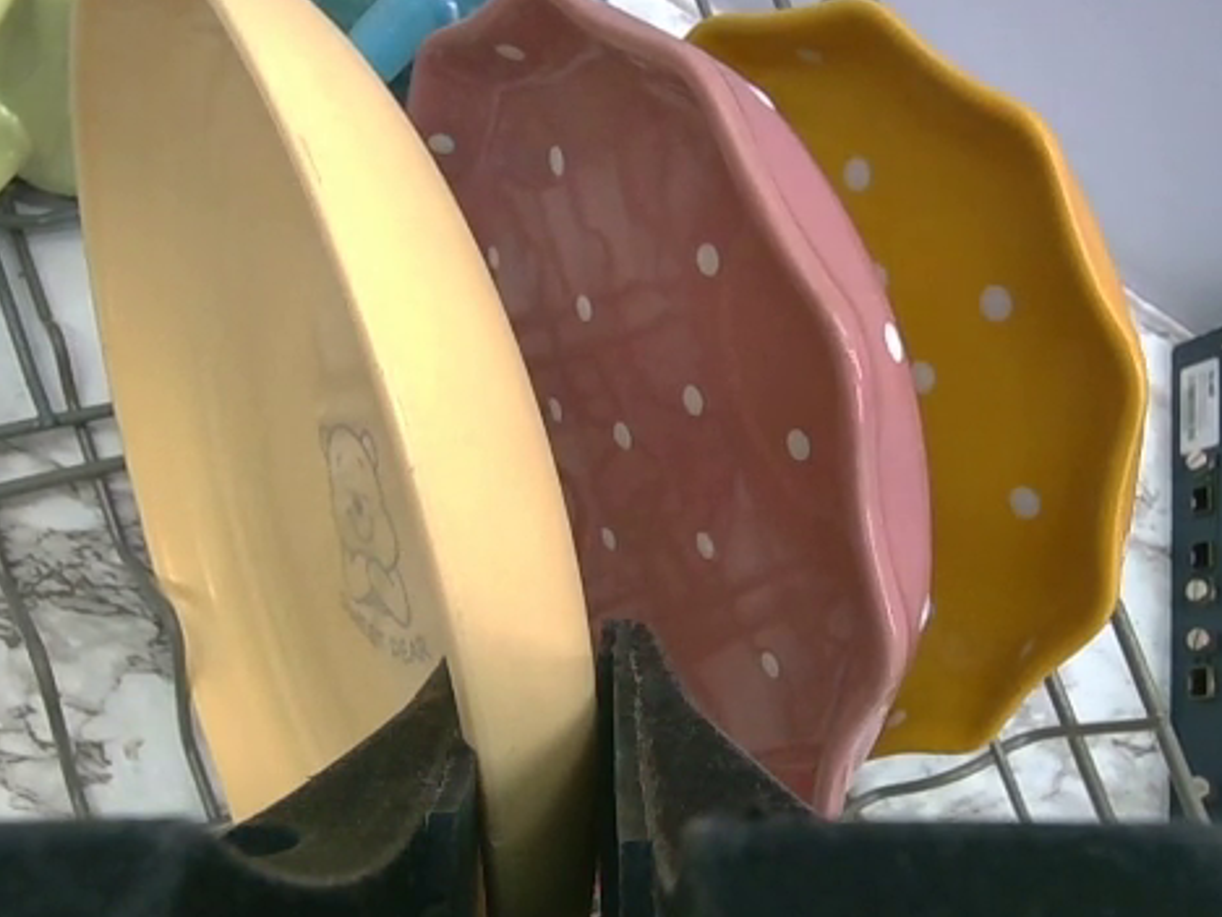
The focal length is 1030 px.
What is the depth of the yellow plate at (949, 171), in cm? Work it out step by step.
Real size ≈ 15.0 cm
Edge pixels: (864, 0), (1043, 677)
Size in pixels = √((1043 - 864)² + (677 - 0)²) = 700 px
Distance = focal length · real size / size in pixels = 1030 · 15.0 / 700 = 22.1 cm
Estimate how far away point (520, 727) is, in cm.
9.9
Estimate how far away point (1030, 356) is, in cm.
21.5
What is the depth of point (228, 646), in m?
0.243
